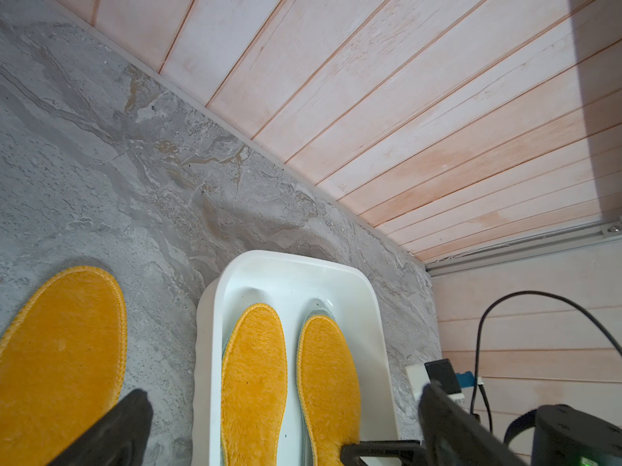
right of the claw: the fuzzy yellow insole at column 328, row 381? Yes or no? yes
For this image, determine the depth of the mustard-yellow insole at column 53, row 374. Answer in a sentence. I'd say 18.6cm.
Tell me whether the jaws would still fall short of the fuzzy yellow insole at column 328, row 381 once pushed 30cm along their axis. Yes or no? no
How far is the mustard-yellow insole at column 53, row 374 laterally from where the fingertips are? Reply in plain English. 16.0cm left to line up with the mustard-yellow insole at column 53, row 374.
